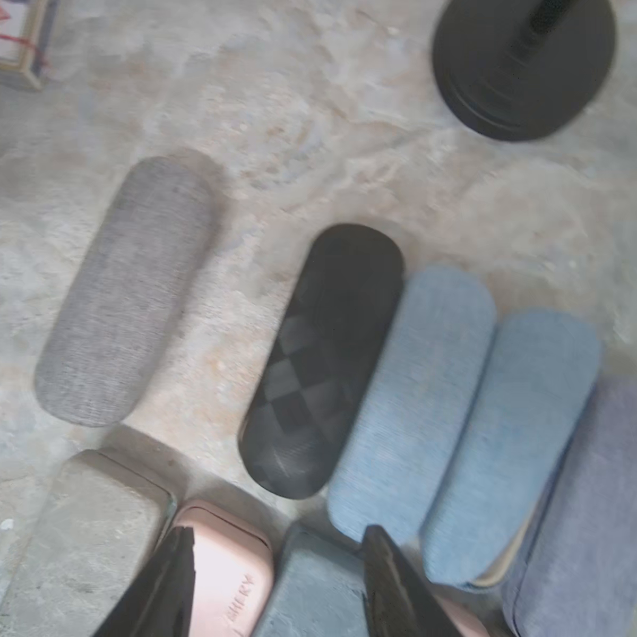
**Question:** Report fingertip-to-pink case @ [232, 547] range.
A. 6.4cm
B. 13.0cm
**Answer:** B

